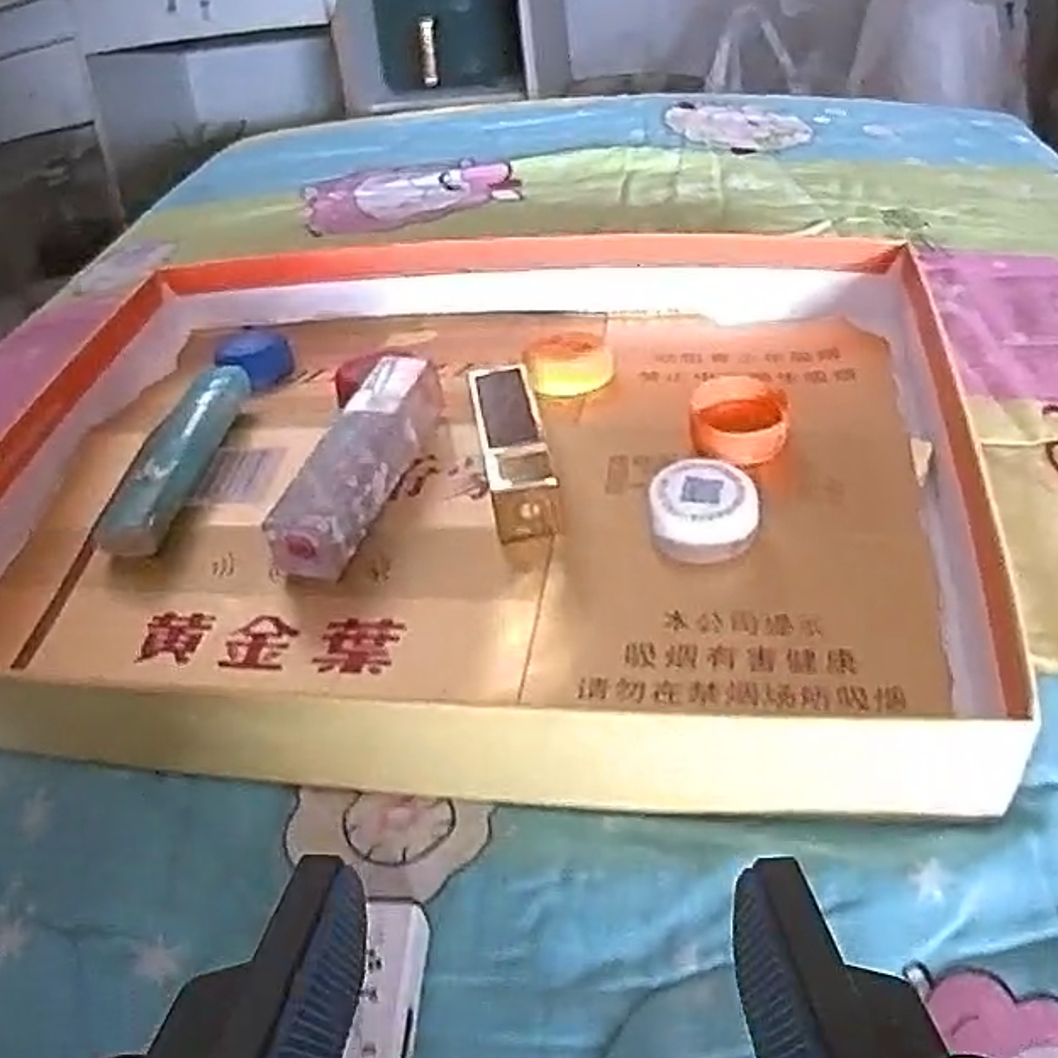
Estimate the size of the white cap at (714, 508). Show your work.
Actual size: about 2.9 cm
Edges: (649, 515), (760, 504)
Size in the image = sqrt((760 - 649)^2 + (515 - 504)^2) = 112 px
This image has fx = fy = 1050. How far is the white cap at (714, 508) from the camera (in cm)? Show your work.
Depth = focal length * actual size / size in the image = 1050 * 2.9 / 112 = 27.2 cm
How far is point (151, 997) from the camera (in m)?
0.197
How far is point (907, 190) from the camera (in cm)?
47.9
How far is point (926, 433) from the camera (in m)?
0.300
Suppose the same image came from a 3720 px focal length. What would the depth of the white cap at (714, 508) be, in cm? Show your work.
Depth = focal length * actual size / size in the image = 3720 * 2.9 / 112 = 96.3 cm
